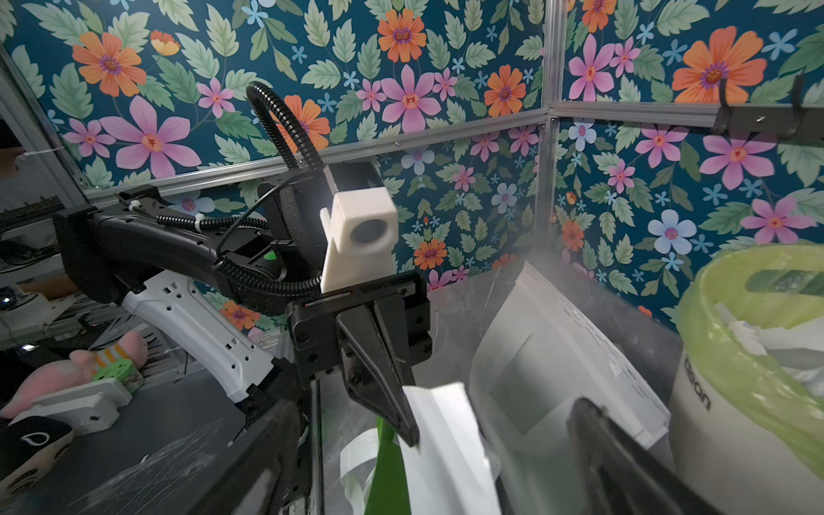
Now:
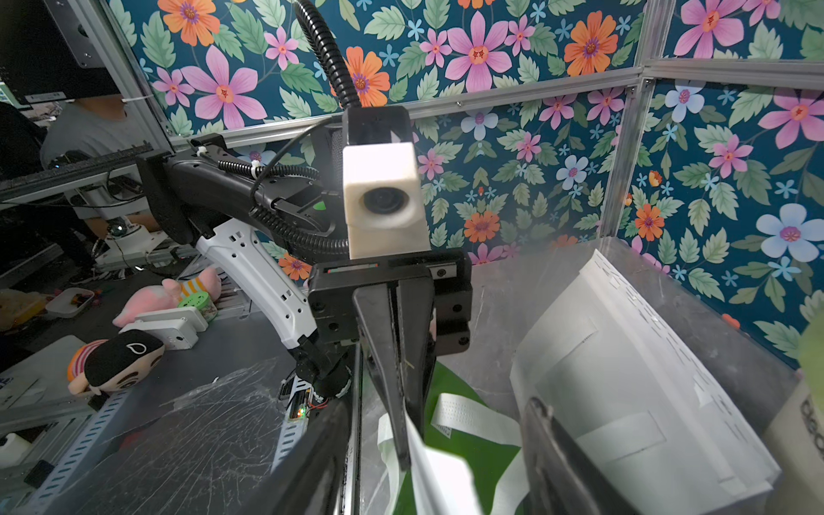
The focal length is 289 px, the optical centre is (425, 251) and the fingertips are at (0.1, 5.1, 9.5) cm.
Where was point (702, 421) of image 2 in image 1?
[618, 390]
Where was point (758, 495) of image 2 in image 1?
[661, 439]
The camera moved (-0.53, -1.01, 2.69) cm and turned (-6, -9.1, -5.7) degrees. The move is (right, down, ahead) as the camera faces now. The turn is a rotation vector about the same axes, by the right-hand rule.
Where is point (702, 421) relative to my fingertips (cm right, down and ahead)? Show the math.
In image 1: (618, 390)
Lens distortion: small
Without the rotation = (618, 390) rotated by (6, 9.1, 5.7) degrees = (665, 391)
Shift in x = 665 - 702 = -37 px
Pixels from centre = 665 - 425 = 240 px
Depth = (focal length · move right - pixels from centre · move ahead) / shift = (289 · (-0.53) - 240 · 2.69) / (-37) = (-153.17 - 645.6) / (-37) = -798.77 / (-37) = 21.6 cm
Right of the camera ≈ 20.8 cm
Down from the camera ≈ 12.0 cm
Offset = (right, down, depth) - fingertips = (20.8, 12.0, 21.6) - (0.1, 5.1, 9.5) = (20.7, 6.9, 12.1) cm
Between the fingers? no
